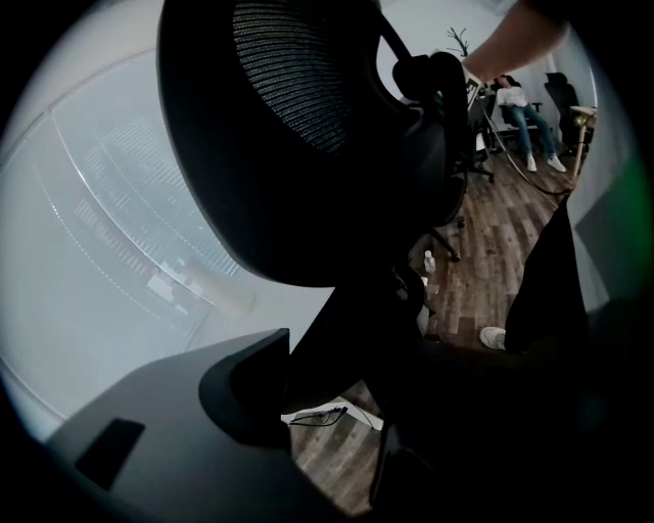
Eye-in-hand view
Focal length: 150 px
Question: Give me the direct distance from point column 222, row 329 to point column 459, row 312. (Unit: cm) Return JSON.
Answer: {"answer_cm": 127.7}

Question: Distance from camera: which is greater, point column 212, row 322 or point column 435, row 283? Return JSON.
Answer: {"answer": "point column 435, row 283"}

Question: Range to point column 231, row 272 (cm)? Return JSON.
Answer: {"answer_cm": 64.5}

